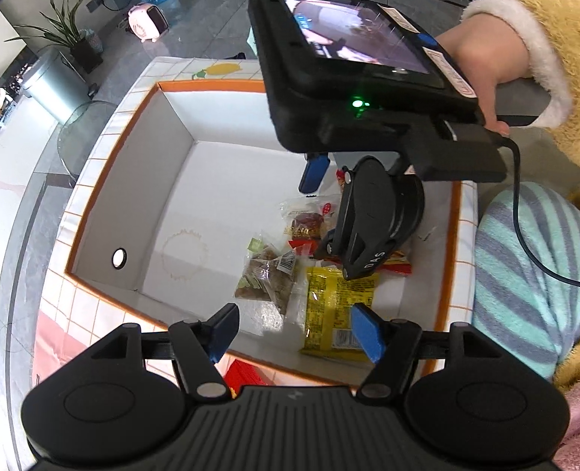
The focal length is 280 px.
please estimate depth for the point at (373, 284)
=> Looks like 24.8 centimeters.
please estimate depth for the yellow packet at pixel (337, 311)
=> Looks like 23.7 centimeters.
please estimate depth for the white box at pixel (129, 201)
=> Looks like 25.8 centimeters.
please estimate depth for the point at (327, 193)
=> Looks like 28.1 centimeters.
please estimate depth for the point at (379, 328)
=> Looks like 10.0 centimeters.
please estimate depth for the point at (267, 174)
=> Looks like 30.4 centimeters.
